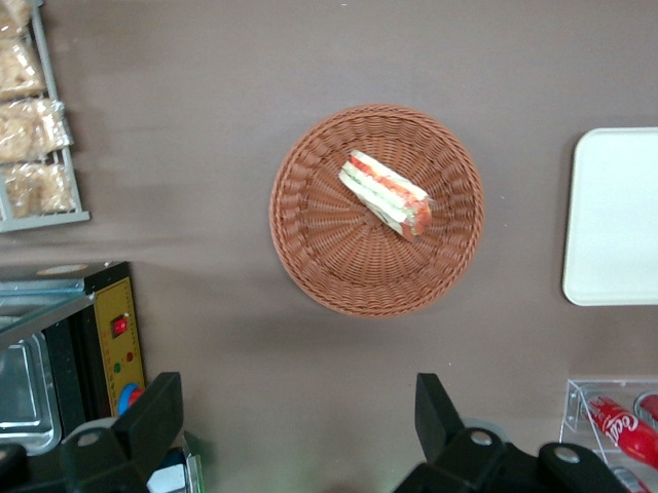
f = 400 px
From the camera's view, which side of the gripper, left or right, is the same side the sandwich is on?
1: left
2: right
2
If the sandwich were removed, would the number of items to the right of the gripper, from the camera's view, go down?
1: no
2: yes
2
